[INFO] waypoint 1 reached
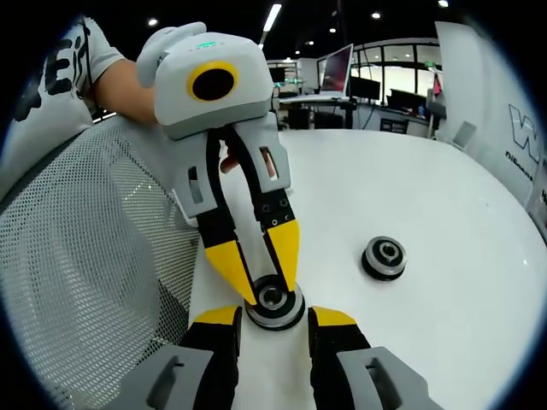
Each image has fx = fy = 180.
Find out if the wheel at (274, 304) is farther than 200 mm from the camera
no
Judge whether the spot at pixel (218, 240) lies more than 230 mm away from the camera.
no
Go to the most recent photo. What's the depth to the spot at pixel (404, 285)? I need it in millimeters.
125 mm
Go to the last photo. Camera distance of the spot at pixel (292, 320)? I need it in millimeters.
108 mm
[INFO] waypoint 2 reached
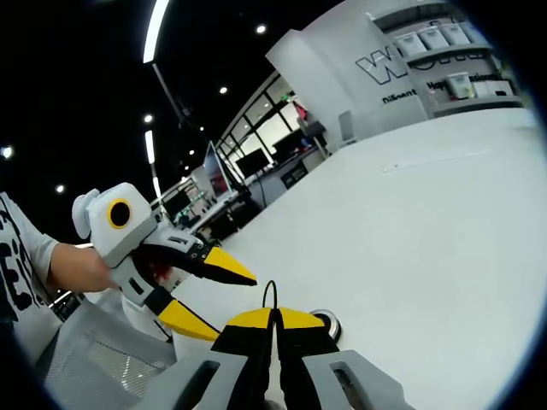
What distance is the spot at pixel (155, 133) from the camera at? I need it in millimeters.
2491 mm
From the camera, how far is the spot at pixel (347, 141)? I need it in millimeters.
1950 mm
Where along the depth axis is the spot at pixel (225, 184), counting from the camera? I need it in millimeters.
731 mm
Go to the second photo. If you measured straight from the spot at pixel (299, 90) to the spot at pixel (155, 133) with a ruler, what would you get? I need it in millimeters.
2559 mm
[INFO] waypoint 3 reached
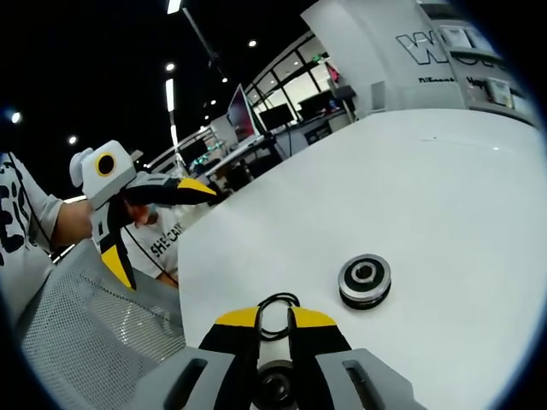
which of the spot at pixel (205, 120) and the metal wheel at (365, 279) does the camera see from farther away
the spot at pixel (205, 120)
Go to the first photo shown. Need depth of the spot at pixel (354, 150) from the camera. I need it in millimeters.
375 mm
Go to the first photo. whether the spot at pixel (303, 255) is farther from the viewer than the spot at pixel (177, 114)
yes
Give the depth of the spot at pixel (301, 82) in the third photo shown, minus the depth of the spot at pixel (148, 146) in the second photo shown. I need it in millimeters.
550 mm
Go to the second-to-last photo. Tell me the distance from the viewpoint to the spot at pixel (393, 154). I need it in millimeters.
434 mm
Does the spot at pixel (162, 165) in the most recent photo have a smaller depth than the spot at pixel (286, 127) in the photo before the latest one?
no
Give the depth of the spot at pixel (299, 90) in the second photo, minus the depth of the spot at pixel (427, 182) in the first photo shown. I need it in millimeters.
1816 mm
